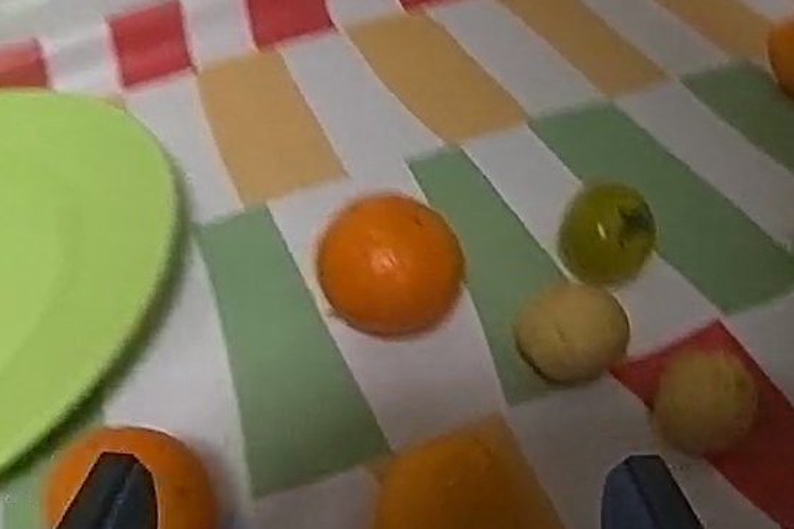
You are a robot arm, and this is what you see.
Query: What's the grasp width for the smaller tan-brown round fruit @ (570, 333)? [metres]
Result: 0.028 metres, roughly.
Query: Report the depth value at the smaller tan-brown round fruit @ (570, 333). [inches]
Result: 8.7 inches from the camera.
